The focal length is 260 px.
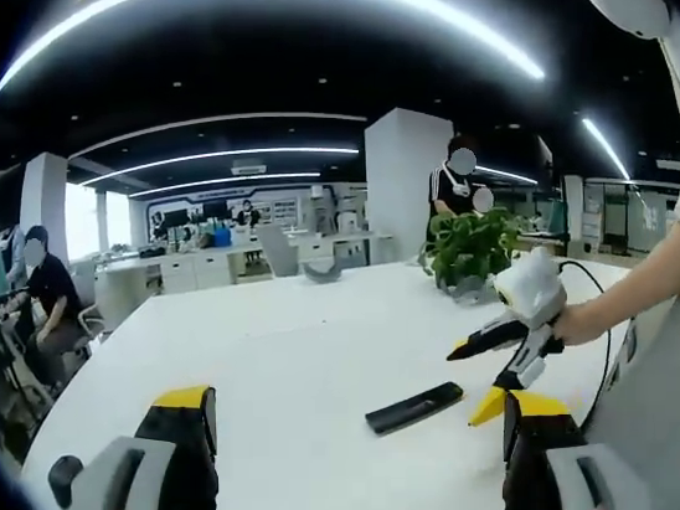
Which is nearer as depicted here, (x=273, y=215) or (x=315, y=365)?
(x=315, y=365)

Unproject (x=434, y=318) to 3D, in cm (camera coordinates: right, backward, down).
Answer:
(24.6, -63.8, 16.5)

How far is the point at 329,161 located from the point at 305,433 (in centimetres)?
484.4

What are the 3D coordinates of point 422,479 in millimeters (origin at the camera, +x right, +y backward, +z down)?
(83, -195, 243)

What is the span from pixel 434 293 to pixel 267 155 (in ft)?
14.647

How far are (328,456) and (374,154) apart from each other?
3691mm

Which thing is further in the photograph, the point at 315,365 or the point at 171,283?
the point at 171,283

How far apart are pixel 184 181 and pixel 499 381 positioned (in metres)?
5.605

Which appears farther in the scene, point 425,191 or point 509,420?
point 425,191

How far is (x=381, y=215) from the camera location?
3534 millimetres

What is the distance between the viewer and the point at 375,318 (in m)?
0.678

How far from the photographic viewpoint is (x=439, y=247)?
83.8cm

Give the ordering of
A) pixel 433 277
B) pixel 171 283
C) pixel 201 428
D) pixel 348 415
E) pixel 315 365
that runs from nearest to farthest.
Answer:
pixel 201 428, pixel 348 415, pixel 315 365, pixel 433 277, pixel 171 283

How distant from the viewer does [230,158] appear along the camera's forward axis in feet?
14.862

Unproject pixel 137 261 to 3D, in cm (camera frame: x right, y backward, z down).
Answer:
(-251.0, -251.9, 5.2)

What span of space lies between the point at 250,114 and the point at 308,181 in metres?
1.993

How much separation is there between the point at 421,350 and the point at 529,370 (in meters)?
0.294

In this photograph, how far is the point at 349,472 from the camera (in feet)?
0.729

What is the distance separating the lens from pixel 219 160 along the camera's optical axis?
4509 millimetres

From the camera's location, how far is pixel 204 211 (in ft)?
14.975

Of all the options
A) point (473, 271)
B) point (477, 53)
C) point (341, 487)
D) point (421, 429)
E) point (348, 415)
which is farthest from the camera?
point (477, 53)

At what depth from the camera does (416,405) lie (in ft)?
1.034

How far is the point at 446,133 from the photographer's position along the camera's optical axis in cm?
305.4
